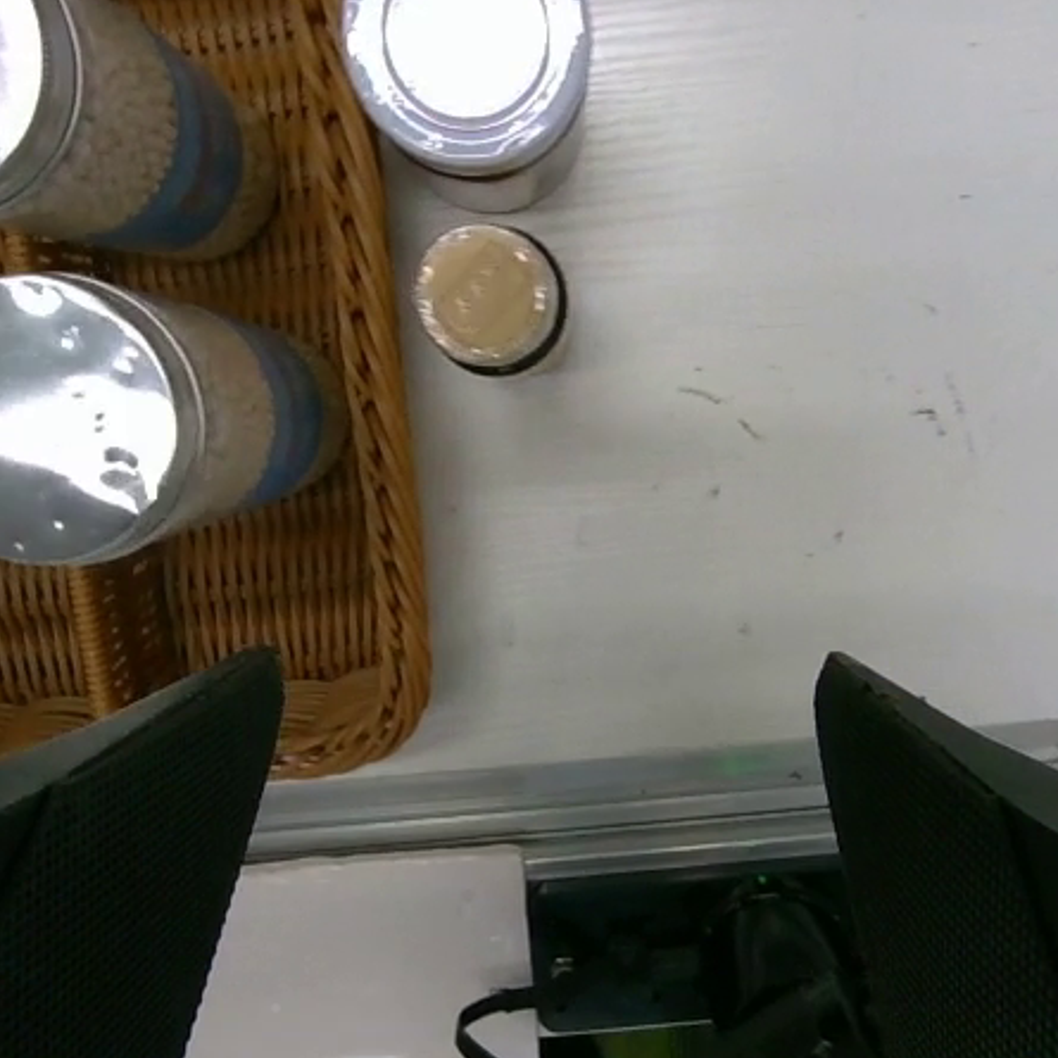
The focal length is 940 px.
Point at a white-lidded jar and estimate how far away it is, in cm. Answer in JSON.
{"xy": [462, 58], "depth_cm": 22.8}
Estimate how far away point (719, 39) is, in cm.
31.4
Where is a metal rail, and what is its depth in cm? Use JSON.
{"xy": [773, 783], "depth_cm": 38.7}
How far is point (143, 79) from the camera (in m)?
0.209
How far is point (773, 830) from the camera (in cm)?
39.2
